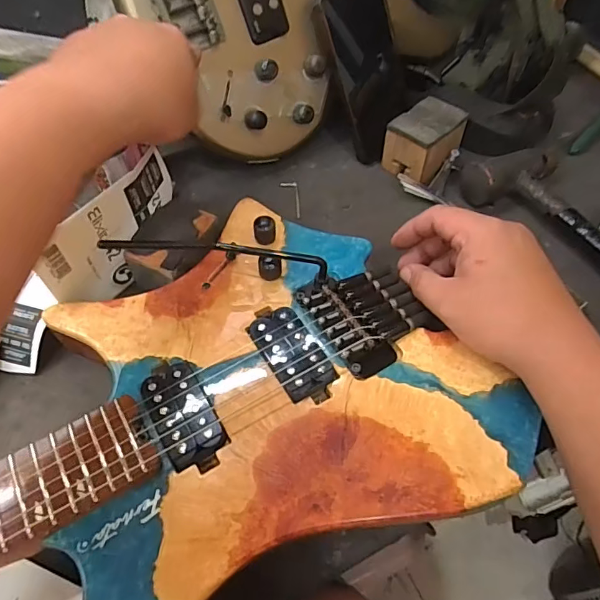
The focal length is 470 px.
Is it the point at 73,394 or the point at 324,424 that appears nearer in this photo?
the point at 324,424

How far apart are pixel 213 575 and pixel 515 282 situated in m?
0.25

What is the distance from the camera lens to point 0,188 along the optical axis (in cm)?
20.6

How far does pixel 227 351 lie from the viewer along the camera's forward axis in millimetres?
335

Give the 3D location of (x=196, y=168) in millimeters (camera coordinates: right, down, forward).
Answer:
(-111, -142, 510)

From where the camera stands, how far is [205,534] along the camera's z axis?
0.27 meters

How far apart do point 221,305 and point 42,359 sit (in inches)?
6.06

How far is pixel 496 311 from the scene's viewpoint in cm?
29.9

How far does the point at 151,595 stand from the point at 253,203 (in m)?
0.30

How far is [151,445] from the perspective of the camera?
0.955ft

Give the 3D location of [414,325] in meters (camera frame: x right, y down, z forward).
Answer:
(0.085, 0.019, 0.347)

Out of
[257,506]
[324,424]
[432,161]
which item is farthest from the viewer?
[432,161]

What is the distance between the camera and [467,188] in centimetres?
47.2

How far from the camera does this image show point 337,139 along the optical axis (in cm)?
54.1

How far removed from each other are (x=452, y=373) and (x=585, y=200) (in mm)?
283

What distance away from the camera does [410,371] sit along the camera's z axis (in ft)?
1.08

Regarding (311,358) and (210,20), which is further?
(210,20)

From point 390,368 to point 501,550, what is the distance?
0.88 meters

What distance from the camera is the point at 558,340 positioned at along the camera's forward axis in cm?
28.4

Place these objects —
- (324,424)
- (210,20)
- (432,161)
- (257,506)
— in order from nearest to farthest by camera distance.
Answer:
(257,506), (324,424), (210,20), (432,161)

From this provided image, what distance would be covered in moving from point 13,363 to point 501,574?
101.7 cm

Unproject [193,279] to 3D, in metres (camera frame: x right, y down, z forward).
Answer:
(-0.085, -0.016, 0.375)

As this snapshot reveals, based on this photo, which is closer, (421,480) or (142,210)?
(421,480)
